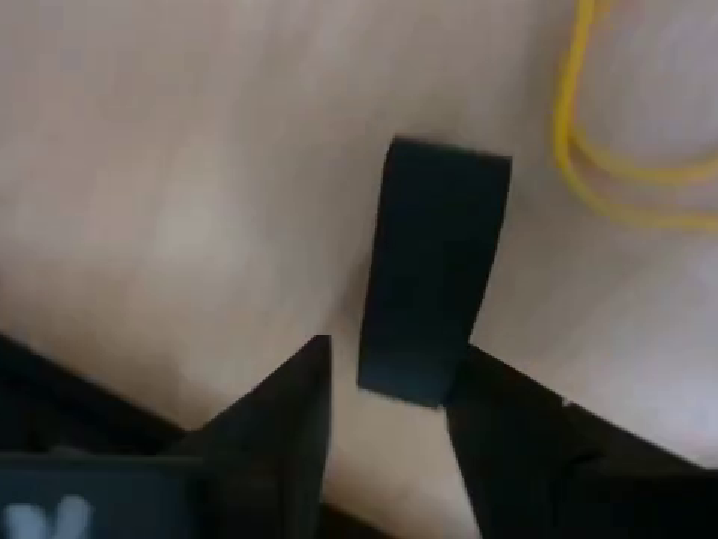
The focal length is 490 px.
(1) Range to the point at (582, 433)?
Solution: 0.065 m
(2) Range to the point at (708, 264)?
Solution: 0.098 m
(3) Range to the point at (407, 363)?
Solution: 0.097 m
(4) Range to the point at (688, 361)?
Solution: 0.108 m
